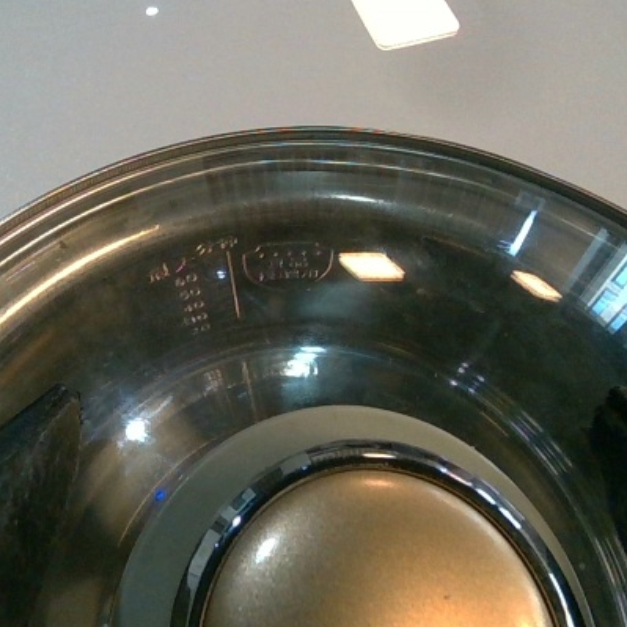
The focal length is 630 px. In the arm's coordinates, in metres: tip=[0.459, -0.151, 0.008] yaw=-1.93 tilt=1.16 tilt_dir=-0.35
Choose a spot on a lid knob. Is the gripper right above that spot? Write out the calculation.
Lid knob: pixel (379, 566)
Going straight down, the gripper lands at: (291, 601)
Offset right in the picture ≈ 0.003 m
Offset up in the picture ≈ -0.028 m, ignoring height (the point only appears above the landing spot because of the viewpoint)
Picture right, in the arm's axes = (cos(yaw), sin(yaw)) = (cos(-1.93), sin(-1.93)) = (-0.352, -0.936)
Picture up, in the arm's axes = (-sin(yaw), cos(yaw)) = (0.936, -0.352)
Move = offset right · picture right + offset up · picture up = 0.003 · (-0.352, -0.936) + (-0.028) · (0.936, -0.352) = (-0.027, 0.007) m
Target = tip + move = (0.459, -0.151) + (-0.027, 0.007) = (0.432, -0.144) m
Length of the move = √((-0.027)² + 0.007²) = 0.028 m
Lined up (within 0.02 m)? 0.028 ≥ 0.02, so no
